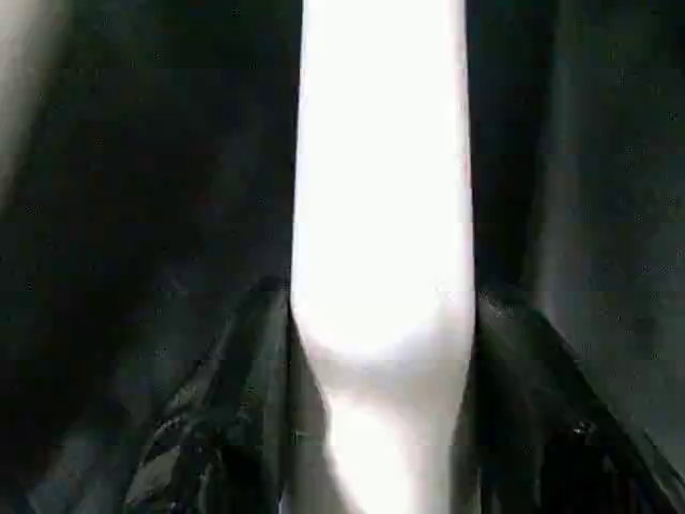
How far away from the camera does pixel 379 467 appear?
0.084m

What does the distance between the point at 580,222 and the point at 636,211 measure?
0.025 meters

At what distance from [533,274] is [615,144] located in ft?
0.275

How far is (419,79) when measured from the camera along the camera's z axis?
10.1 centimetres

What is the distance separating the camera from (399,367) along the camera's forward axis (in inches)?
3.40

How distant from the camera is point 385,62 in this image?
0.337ft

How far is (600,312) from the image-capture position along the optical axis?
0.541ft

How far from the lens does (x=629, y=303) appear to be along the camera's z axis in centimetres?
16.5

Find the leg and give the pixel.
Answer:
(379, 215)

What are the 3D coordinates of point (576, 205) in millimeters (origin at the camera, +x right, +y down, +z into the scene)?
(106, -25, 189)

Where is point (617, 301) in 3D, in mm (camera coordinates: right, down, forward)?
(109, 17, 166)

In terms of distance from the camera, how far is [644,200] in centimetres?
18.5

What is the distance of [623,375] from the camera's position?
152 millimetres

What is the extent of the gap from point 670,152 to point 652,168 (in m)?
0.014

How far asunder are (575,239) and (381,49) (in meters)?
0.128
